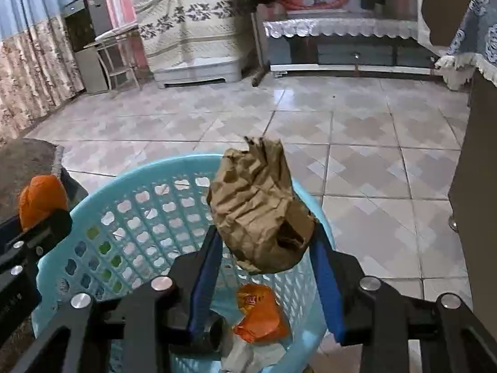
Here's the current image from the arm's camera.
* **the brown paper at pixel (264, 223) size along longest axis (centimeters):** 5
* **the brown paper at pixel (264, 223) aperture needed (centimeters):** 3
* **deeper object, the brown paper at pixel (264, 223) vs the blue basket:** blue basket
